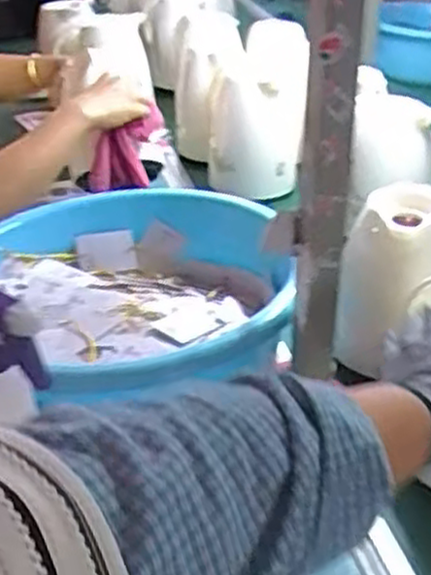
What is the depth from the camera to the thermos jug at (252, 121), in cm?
113.1
